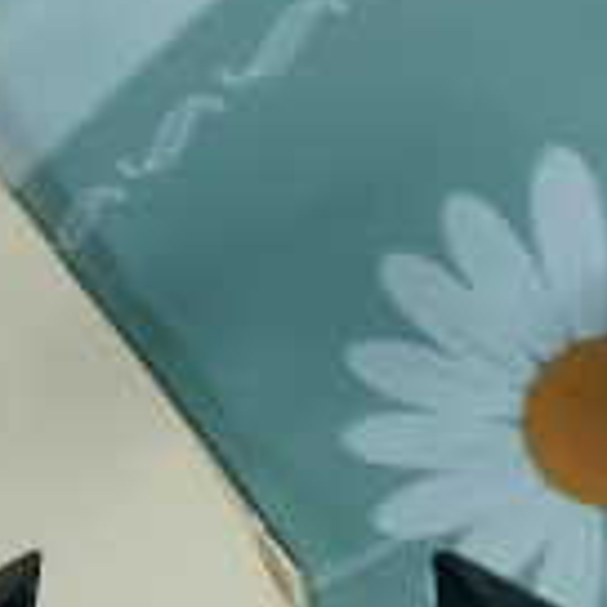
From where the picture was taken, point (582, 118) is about 22 centimeters away.
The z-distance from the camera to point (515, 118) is 23 centimeters.
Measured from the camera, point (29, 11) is 28 centimeters away.
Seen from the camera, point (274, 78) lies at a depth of 25 centimeters.
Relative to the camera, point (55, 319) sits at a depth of 29 centimeters.
